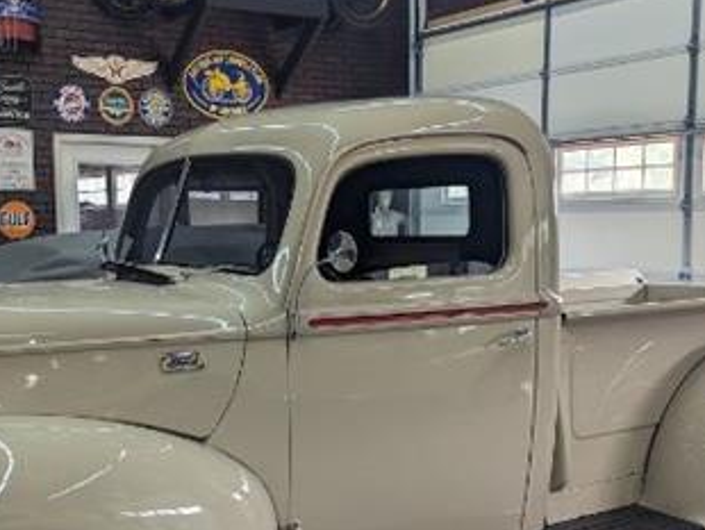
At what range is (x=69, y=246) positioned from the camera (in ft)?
17.4

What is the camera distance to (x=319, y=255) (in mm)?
2712

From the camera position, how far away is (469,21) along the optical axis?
26.8 feet

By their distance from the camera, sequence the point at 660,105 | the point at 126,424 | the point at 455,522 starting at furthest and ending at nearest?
1. the point at 660,105
2. the point at 455,522
3. the point at 126,424

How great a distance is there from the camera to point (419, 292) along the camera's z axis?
2829 millimetres

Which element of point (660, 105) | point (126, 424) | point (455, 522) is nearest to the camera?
point (126, 424)

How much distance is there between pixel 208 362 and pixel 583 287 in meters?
2.11

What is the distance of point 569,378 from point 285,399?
104 cm

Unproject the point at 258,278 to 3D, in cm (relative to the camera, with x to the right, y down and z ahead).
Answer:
(-25, 4, 271)

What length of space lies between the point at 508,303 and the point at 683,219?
413 cm

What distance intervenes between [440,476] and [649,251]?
445 cm

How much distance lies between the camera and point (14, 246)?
5392mm

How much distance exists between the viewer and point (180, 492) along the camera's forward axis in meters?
2.28

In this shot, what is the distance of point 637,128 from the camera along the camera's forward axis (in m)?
6.94

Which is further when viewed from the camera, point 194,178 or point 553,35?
point 553,35

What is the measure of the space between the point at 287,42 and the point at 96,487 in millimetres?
6362

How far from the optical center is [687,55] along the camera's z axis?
6.63 meters

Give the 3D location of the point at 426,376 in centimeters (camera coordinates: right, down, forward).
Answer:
(20, 31, 284)

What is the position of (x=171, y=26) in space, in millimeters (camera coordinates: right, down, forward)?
(-1342, -1753, 7566)

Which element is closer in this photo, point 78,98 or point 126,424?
point 126,424

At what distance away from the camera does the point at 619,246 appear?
716 cm

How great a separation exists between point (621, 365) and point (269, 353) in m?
1.34
